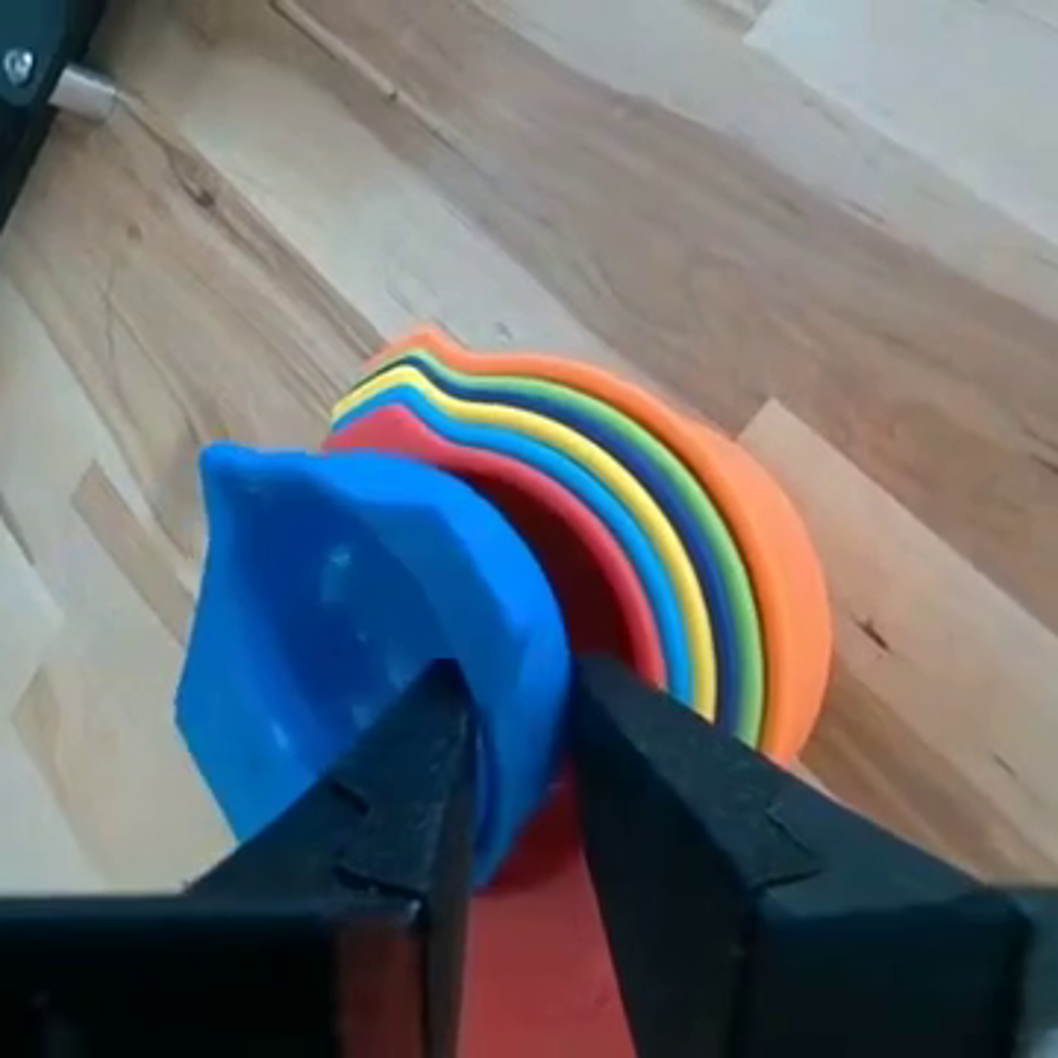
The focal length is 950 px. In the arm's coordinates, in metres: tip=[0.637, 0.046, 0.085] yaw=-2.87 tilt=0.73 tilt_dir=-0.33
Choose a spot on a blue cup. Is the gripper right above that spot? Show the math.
Blue cup: pixel (351, 636)
Going straight down, the gripper lands at: (532, 692)
Gap right in the picture: about -0.028 m
Gap up in the picture: about 0.005 m
Picture right, in the arm's axes = (cos(yaw), sin(yaw)) = (cos(-2.87), sin(-2.87)) = (-0.963, -0.268)
Picture up, in the arm's axes = (-sin(yaw), cos(yaw)) = (0.268, -0.963)
Move = gap right * picture right + gap up * picture up = -0.028 * (-0.963, -0.268) + 0.005 * (0.268, -0.963) = (0.028, 0.003) m
Goal = tip + move = (0.637, 0.046) + (0.028, 0.003) = (0.665, 0.049) m
Length of the move = sqrt(0.028^2 + 0.003^2) = 0.028 m
Lined up (within 0.02 m)? 0.028 >= 0.02, so no
